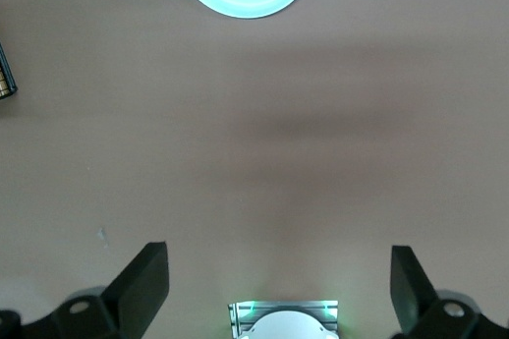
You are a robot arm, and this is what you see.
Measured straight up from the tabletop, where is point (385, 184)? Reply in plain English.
Measured up from the tabletop, point (385, 184) is at 0.0cm.
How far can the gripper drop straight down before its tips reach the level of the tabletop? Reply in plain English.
The fingertips are 39.4cm off the tabletop.
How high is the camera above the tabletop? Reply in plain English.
The lens's height over the tabletop is 52.6cm.
